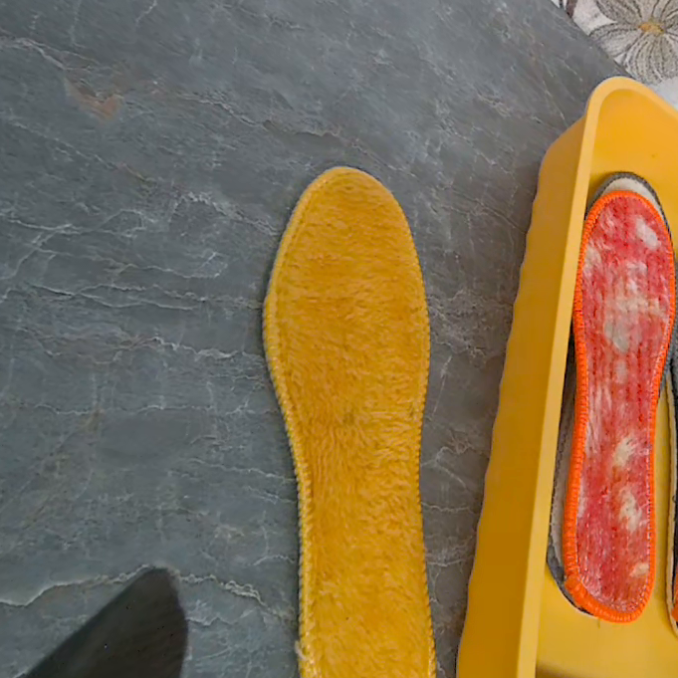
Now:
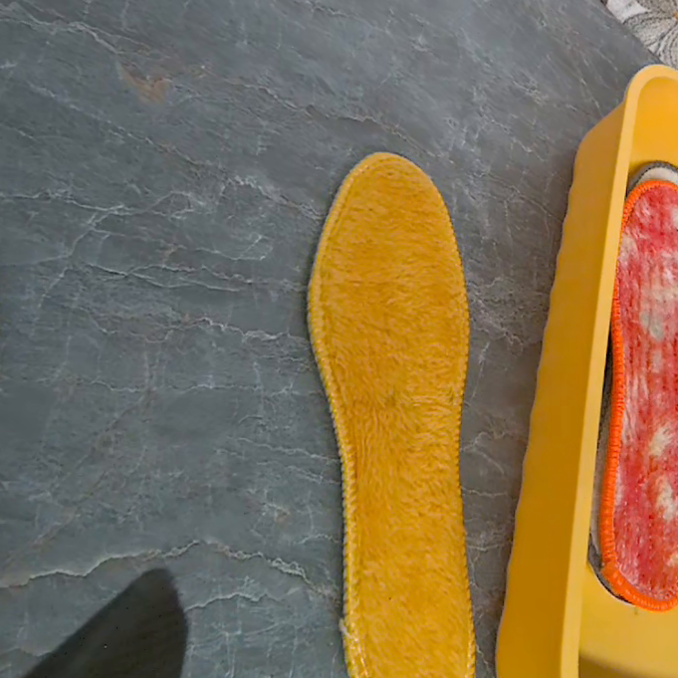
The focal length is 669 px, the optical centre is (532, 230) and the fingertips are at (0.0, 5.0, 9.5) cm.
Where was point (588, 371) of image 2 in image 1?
[548, 381]
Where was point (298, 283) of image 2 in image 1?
[253, 300]
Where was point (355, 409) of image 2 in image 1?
[312, 427]
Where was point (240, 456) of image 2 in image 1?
[192, 477]
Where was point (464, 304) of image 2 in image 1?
[425, 318]
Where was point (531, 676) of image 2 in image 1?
out of view
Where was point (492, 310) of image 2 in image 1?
[454, 323]
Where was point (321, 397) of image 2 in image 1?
[276, 416]
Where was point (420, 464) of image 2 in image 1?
[379, 481]
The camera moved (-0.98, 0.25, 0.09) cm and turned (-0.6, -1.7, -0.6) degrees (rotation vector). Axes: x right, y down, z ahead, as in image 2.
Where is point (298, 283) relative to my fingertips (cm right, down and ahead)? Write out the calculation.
In image 1: (253, 300)
Lens distortion: small
Without the rotation = (253, 300) rotated by (0.6, 1.7, 0.6) degrees = (276, 289)
Parallax in x = 276 - 298 = -22 px
Pixels from centre = 276 - 532 = -256 px
Depth = (focal length * move right - pixels from centre * move ahead) / parallax = (669 * (-0.98) - (-256) * 0.09) / (-22) = (-655.62 - (-23.04)) / (-22) = -632.58 / (-22) = 28.8 cm
Right of the camera: about -10.1 cm
Down from the camera: about 2.1 cm
From the fingertips = (right, down, depth) - fingertips = (-10.1, 2.1, 28.8) - (0.0, 5.0, 9.5) = (-10.1, -2.9, 19.3) cm
Between the fingers? no
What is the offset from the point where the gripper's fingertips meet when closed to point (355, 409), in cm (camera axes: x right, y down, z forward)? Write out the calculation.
In image 1: (312, 427)
Lens distortion: small
Without the rotation = (312, 427) rotated by (0.6, 1.7, 0.6) degrees = (332, 415)
Parallax in x = 332 - 355 = -23 px
Pixels from centre = 332 - 532 = -200 px
Depth = (focal length * move right - pixels from centre * move ahead) / parallax = (669 * (-0.98) - (-200) * 0.09) / (-23) = (-655.62 - (-18)) / (-23) = -637.62 / (-23) = 27.7 cm
Right of the camera: about -7.4 cm
Down from the camera: about 7.0 cm
From the fingertips = (right, down, depth) - fingertips = (-7.4, 7.0, 27.7) - (0.0, 5.0, 9.5) = (-7.4, 2.0, 18.2) cm
Between the fingers? no
